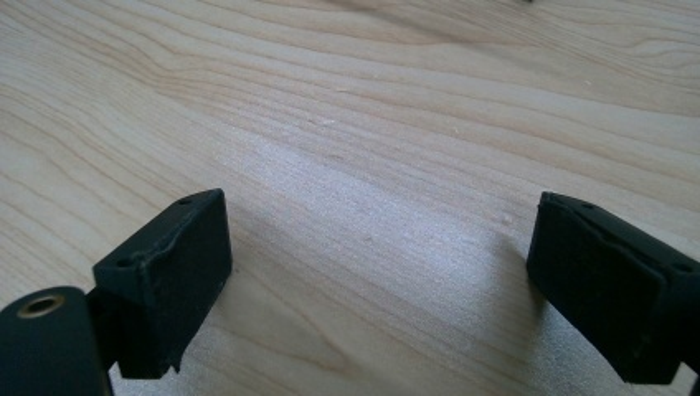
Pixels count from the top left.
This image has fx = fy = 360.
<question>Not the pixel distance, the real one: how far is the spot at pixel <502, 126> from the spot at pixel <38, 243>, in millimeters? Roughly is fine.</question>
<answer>149 millimeters</answer>
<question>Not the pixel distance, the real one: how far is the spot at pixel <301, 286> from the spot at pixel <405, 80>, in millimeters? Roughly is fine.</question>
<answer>82 millimeters</answer>
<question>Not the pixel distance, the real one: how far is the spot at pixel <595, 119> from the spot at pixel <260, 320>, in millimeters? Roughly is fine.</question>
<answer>127 millimeters</answer>
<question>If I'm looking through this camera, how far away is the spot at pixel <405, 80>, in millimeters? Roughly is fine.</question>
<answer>131 millimeters</answer>
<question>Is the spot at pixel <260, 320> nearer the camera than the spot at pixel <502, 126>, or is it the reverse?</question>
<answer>the spot at pixel <260, 320></answer>
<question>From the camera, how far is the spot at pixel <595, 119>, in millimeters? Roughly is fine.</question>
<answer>123 millimeters</answer>
